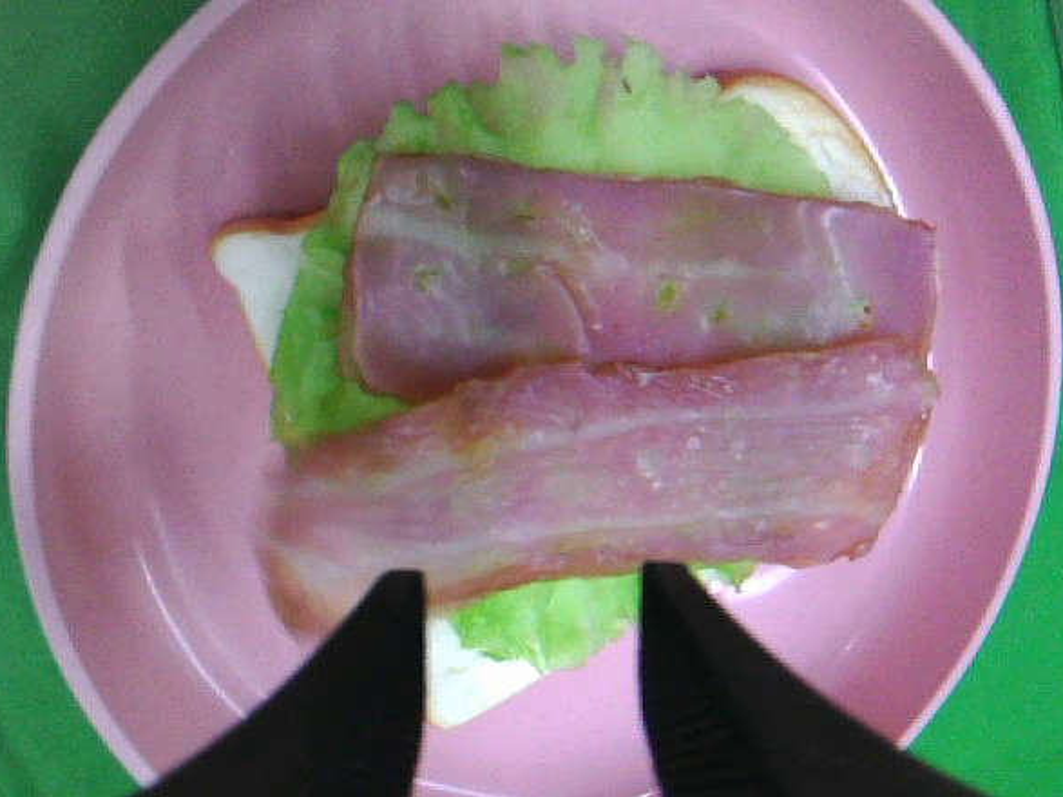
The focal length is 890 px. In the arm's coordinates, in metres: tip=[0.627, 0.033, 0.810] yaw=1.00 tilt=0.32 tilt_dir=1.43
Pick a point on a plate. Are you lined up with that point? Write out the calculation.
Plate: at (142, 451)
Spot straight below the gripper: (449, 511)
Gap right in the image ≈ -0.052 m
Gap up in the image ≈ 0.009 m
Image right, in the arm's axes = (cos(yaw), sin(yaw)) = (cos(1.00), sin(1.00)) = (0.540, 0.841)
Image up, in the arm's axes = (-sin(yaw), cos(yaw)) = (-0.841, 0.540)
Move = gap right * image right + gap up * image up = -0.052 * (0.540, 0.841) + 0.009 * (-0.841, 0.540) = (-0.036, -0.039) m
New position = tip + move = (0.627, 0.033) + (-0.036, -0.039) = (0.591, -0.006) m
Length of the move = sqrt((-0.036)^2 + (-0.039)^2) = 0.053 m
Lined up (within 0.02 m)? 0.053 >= 0.02, so no
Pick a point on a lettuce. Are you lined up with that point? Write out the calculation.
Lettuce: at (593, 113)
Spot straight below the gripper: (449, 511)
Gap right in the image ≈ 0.027 m
Gap up in the image ≈ 0.071 m
Image right, in the arm's axes = (cos(yaw), sin(yaw)) = (cos(1.00), sin(1.00)) = (0.540, 0.841)
Image up, in the arm's axes = (-sin(yaw), cos(yaw)) = (-0.841, 0.540)
Move = gap right * image right + gap up * image up = 0.027 * (0.540, 0.841) + 0.071 * (-0.841, 0.540) = (-0.045, 0.061) m
New position = tip + move = (0.627, 0.033) + (-0.045, 0.061) = (0.582, 0.094) m
Length of the move = sqrt((-0.045)^2 + 0.061^2) = 0.076 m
Lined up (within 0.02 m)? 0.076 >= 0.02, so no
